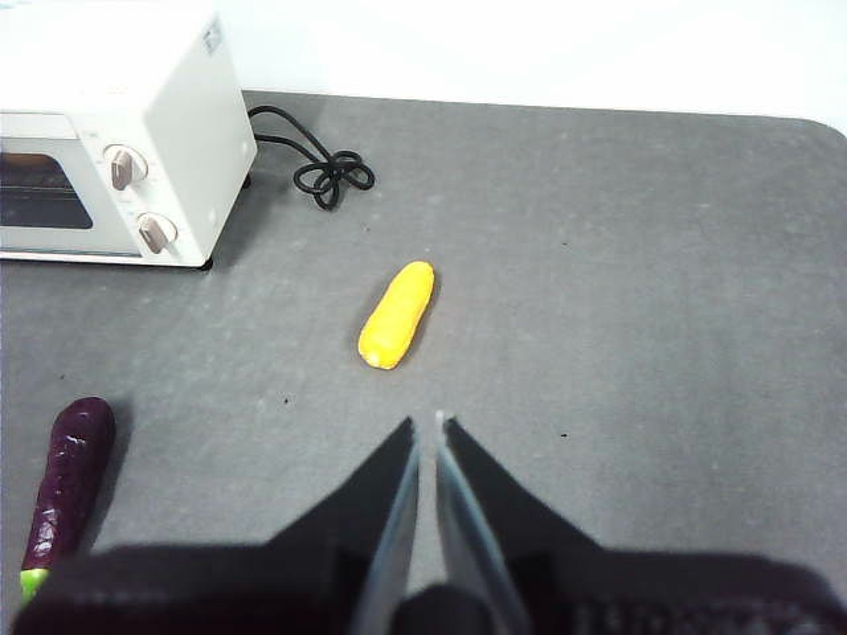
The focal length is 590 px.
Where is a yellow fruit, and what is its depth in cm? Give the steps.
Location: (399, 314)
Endpoints: (377, 303), (420, 325)
Apparent span = √((420 − 377)² + (325 − 303)²) = 48 px
Real span ≈ 4.7 cm
Distance from the camera = focal length × real span ÷ apparent span = 590 × 4.7 ÷ 48 = 57.8 cm
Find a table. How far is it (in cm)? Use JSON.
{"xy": [635, 265], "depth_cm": 64.3}
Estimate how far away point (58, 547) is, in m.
0.424
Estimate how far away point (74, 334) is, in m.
0.586
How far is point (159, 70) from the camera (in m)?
0.511
